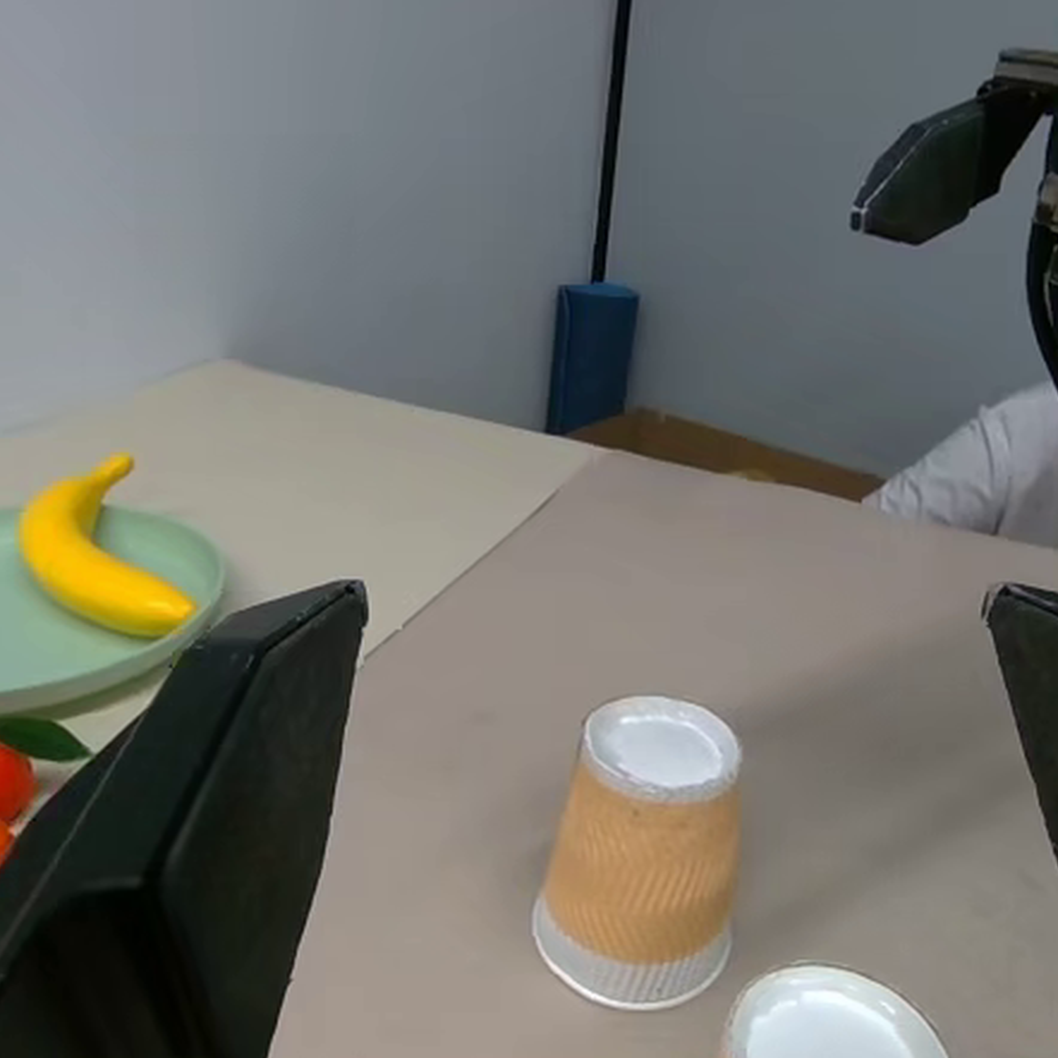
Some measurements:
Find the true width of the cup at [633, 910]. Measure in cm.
5.8 centimetres

